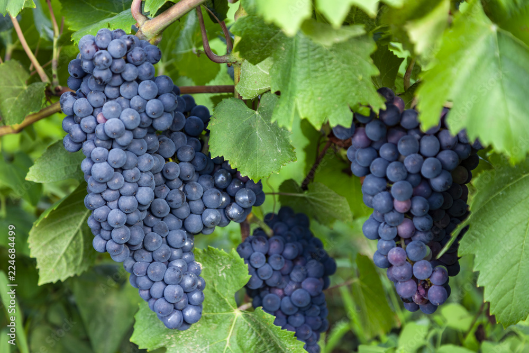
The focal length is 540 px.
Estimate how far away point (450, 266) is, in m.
0.38
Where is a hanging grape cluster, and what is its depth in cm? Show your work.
Position in the image: (412, 197)
Edge pixels: (389, 89), (431, 313)
Size in the image = sqrt((431 - 389)^2 + (313 - 89)^2) = 228 px
Physical size ≈ 15.1 cm
Depth = focal length * physical size / size in the image = 540 * 15.1 / 228 = 35.8 cm
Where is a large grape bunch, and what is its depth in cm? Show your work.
Position in the image: (149, 170)
Edge pixels: (102, 28), (198, 318)
Size in the image = sqrt((198 - 102)^2 + (318 - 28)^2) = 305 px
Physical size ≈ 21.0 cm
Depth = focal length * physical size / size in the image = 540 * 21.0 / 305 = 37.2 cm
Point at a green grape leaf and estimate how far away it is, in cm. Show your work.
Position in the image: (313, 75)
Edge pixels: (231, 29), (383, 105)
Size in the image = sqrt((383 - 231)^2 + (105 - 29)^2) = 170 px
Physical size ≈ 10.7 cm
Depth = focal length * physical size / size in the image = 540 * 10.7 / 170 = 34.0 cm
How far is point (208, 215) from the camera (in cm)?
40.4
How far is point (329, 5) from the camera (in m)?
0.28
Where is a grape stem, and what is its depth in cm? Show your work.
Position in the image: (29, 51)
Edge pixels: (9, 14), (46, 82)
Size in the image = sqrt((46 - 9)^2 + (82 - 14)^2) = 77 px
Physical size ≈ 7.0 cm
Depth = focal length * physical size / size in the image = 540 * 7.0 / 77 = 49.1 cm
